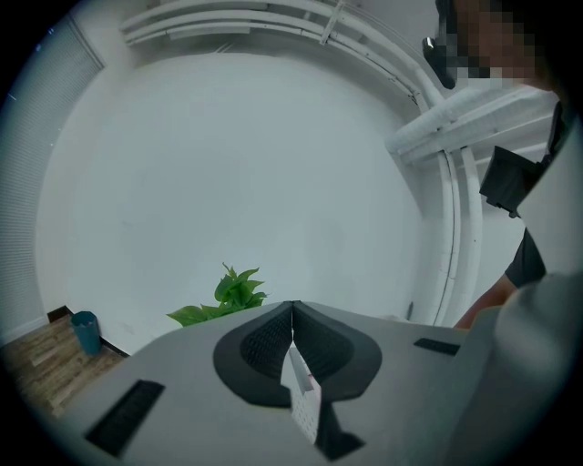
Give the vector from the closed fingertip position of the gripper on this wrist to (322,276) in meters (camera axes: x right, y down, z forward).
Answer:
(0.158, 0.166, 0.597)

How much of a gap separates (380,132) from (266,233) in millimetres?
1189

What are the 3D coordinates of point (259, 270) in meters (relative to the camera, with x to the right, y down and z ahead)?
(-0.151, 0.171, 0.636)

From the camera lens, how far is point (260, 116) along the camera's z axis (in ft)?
2.08

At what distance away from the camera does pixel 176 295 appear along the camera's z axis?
1.772 ft

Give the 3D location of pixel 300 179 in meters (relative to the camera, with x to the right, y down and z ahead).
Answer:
(0.048, -0.288, 0.683)

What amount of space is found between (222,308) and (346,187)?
80.9cm

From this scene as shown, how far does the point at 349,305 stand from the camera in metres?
0.74

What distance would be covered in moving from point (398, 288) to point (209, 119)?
1.69m

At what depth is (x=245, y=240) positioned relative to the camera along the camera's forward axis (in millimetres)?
623

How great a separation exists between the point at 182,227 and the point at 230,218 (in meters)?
0.24

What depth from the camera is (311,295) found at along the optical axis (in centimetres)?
69.3

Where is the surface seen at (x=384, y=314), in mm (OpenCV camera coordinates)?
(699, 592, 823)

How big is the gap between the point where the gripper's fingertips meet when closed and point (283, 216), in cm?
57.4

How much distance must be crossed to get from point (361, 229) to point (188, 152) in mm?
1053

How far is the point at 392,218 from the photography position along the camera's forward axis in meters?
0.83

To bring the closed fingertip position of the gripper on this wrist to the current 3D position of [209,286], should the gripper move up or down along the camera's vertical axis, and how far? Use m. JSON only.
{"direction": "down", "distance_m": 0.192}

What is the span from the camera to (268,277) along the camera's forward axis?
2.115 feet

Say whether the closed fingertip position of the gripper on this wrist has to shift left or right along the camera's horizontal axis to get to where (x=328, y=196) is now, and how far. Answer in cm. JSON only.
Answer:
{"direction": "right", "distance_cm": 19.6}

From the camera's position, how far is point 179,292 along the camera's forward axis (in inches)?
21.46

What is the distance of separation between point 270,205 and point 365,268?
0.67 m

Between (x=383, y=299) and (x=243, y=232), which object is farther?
(x=383, y=299)

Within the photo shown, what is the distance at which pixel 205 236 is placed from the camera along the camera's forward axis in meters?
0.58

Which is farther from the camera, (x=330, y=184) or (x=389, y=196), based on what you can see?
(x=389, y=196)
